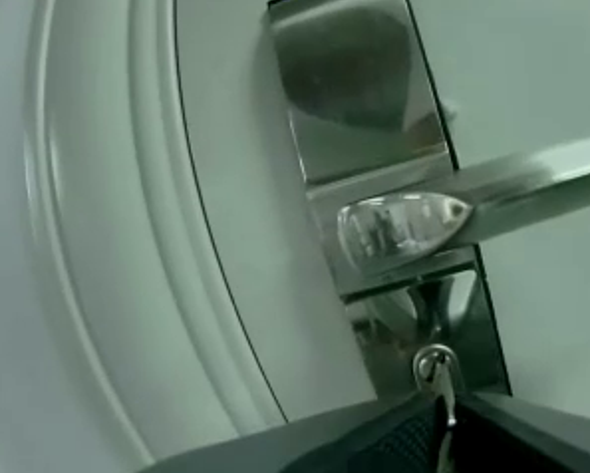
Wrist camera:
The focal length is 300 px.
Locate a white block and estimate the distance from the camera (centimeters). No white block visible
The steel lock plate at pixel (x=356, y=82) is how far from the camera in centimeters? 12.9
